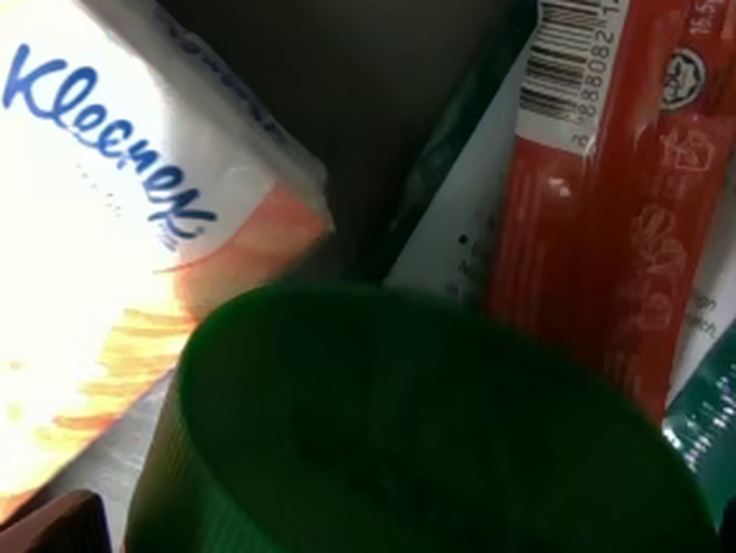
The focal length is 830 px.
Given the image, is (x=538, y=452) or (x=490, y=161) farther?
(x=490, y=161)

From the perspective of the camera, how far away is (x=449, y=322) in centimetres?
10.7

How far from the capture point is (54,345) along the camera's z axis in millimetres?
113

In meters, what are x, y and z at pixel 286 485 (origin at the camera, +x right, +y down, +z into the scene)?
(-0.008, 0.020, 0.081)

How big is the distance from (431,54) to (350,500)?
69 millimetres

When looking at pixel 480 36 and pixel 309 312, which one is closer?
pixel 309 312

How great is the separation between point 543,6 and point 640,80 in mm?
17

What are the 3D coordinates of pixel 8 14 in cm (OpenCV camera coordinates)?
(-4.2, -3.1, 9.7)

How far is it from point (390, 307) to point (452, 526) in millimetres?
31

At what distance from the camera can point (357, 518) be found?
0.265ft

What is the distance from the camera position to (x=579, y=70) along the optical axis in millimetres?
110

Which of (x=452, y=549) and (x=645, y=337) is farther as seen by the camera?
(x=645, y=337)

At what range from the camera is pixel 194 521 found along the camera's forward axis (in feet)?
0.263

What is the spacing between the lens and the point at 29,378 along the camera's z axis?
115 millimetres

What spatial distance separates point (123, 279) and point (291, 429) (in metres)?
0.036

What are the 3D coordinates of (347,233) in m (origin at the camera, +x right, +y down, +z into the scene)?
(-0.003, -0.007, 0.133)

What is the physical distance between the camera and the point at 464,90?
0.122 m

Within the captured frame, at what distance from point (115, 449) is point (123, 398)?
0.037 m

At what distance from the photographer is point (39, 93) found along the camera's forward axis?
10.0 centimetres

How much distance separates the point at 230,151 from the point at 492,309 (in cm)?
4.6

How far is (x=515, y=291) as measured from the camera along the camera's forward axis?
12.2cm
